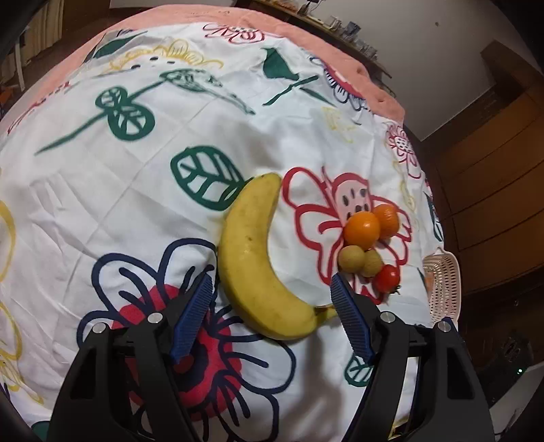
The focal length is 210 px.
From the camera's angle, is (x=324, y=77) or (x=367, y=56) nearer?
(x=324, y=77)

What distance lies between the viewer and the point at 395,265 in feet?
0.682

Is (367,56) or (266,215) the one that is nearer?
(266,215)

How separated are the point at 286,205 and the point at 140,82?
0.163m

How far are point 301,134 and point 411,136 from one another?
3602 mm

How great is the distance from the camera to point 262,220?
5.10 inches

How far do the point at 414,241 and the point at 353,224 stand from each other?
0.124m

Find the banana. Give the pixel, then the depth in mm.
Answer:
(250,258), 116 mm

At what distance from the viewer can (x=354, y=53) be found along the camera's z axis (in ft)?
5.107

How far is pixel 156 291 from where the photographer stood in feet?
0.318

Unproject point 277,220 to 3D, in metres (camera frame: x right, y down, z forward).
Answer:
(0.005, -0.003, 0.156)

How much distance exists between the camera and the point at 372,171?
25.8cm

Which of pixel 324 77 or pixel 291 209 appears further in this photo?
pixel 324 77

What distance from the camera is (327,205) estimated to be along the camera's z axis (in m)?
0.195

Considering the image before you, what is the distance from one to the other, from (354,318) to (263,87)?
323 millimetres

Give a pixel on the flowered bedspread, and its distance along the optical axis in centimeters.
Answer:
(136, 190), 10.1 centimeters

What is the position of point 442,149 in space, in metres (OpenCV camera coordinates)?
(2.538, -1.102, 2.156)

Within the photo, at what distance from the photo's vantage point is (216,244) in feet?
0.397

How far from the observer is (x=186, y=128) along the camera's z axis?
12.7 centimetres
